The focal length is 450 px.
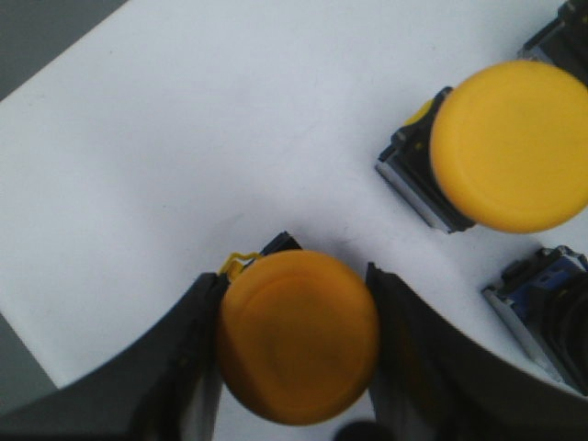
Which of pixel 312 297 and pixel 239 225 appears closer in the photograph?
pixel 312 297

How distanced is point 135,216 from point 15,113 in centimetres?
6.2

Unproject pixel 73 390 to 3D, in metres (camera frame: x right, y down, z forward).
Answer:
(-0.033, 0.028, 0.068)

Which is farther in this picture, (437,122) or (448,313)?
(448,313)

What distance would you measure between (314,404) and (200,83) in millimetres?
126

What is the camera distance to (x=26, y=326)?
0.18 m

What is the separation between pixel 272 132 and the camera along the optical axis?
0.575 feet

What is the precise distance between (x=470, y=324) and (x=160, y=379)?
0.446 feet

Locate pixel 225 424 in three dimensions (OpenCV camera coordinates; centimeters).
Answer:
(-2.6, 8.5, 17.3)

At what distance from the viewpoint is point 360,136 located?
0.17 meters

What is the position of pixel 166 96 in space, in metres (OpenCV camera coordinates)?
(-0.050, -0.040, 0.177)

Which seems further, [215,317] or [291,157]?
[291,157]

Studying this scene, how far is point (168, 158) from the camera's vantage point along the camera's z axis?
176mm

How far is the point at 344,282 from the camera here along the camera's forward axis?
0.10 m

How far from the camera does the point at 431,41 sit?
17.5cm

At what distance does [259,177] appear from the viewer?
6.89 inches

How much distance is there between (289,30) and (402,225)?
0.287ft

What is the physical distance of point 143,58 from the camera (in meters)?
0.18

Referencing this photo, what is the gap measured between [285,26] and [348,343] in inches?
4.96

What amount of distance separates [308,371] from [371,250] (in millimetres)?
81

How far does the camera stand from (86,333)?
0.17 metres
